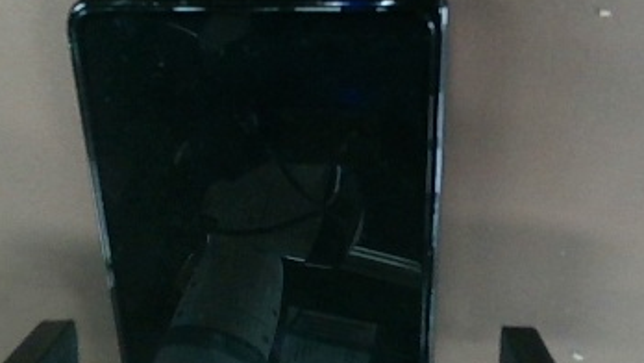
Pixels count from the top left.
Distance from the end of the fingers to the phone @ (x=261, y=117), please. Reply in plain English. The separation between the fingertips and the phone @ (x=261, y=117) measures 5.8 cm.
